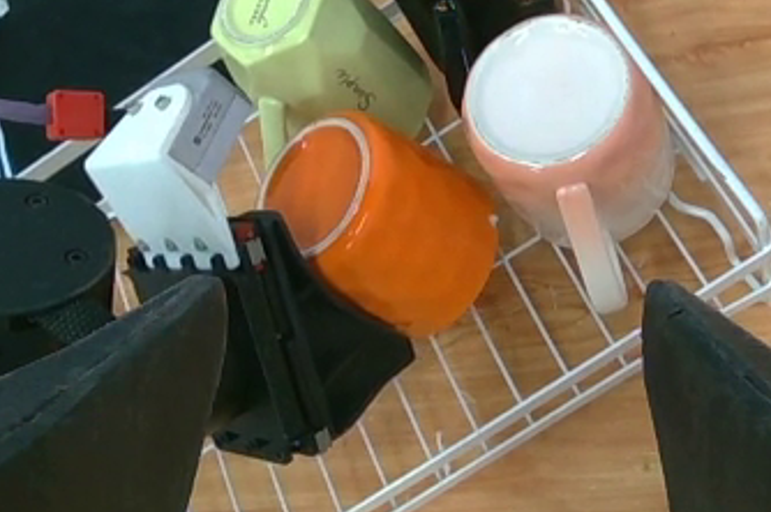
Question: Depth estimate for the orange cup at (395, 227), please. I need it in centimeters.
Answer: Approx. 37.8 cm.

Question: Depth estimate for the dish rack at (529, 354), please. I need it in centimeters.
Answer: Approx. 48.6 cm.

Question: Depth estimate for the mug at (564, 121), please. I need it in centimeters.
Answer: Approx. 37.7 cm.

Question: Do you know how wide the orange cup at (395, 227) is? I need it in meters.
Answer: Approx. 0.074 m.

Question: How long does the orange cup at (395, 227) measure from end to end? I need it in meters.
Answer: Approx. 0.112 m.

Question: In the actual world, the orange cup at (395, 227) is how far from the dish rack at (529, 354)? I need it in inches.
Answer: Approx. 5.7 in.

